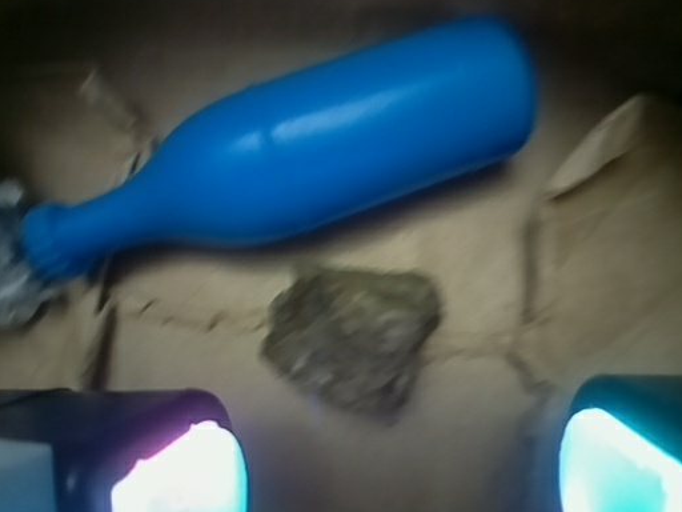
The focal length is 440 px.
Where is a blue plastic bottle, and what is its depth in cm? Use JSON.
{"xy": [332, 139], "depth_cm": 8.7}
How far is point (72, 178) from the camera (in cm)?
10.9
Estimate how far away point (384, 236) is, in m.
0.112
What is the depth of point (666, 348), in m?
0.107
